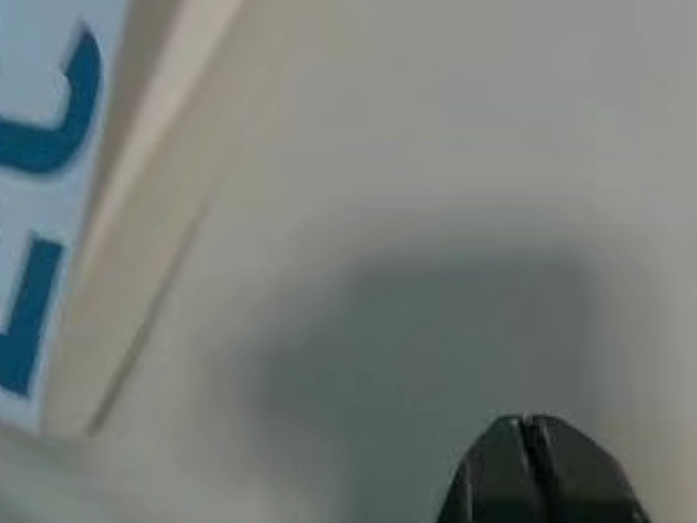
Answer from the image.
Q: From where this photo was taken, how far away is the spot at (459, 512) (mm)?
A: I'd say 82 mm.
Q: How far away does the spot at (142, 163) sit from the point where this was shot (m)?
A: The spot at (142, 163) sits about 0.179 m away.
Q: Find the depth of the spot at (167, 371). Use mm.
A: Around 161 mm.
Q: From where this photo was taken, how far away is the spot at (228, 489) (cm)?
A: It's 15.1 cm away.
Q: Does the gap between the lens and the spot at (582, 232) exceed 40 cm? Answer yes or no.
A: no
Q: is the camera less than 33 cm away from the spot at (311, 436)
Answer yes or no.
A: yes
